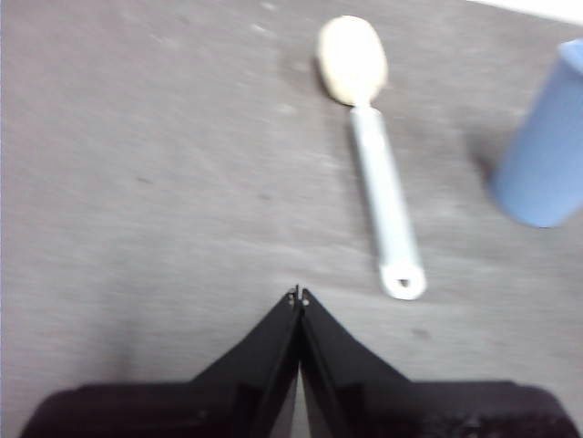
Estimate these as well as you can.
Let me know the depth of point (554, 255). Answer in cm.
About 28.4 cm

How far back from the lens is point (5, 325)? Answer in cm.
About 17.4 cm

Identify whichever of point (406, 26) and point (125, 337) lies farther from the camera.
Point (406, 26)

